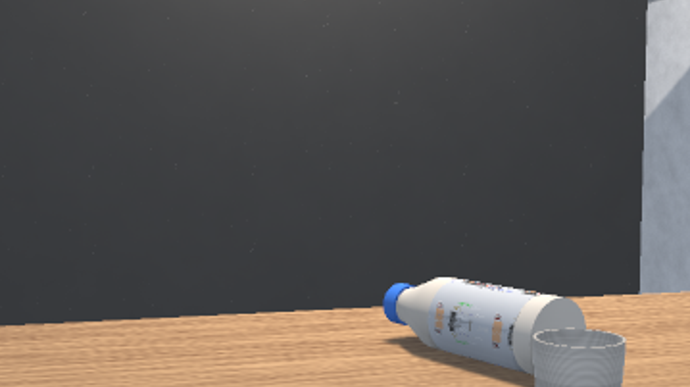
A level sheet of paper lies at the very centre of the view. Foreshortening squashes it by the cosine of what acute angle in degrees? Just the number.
87
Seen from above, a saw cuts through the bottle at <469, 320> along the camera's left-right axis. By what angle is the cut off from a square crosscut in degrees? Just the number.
34
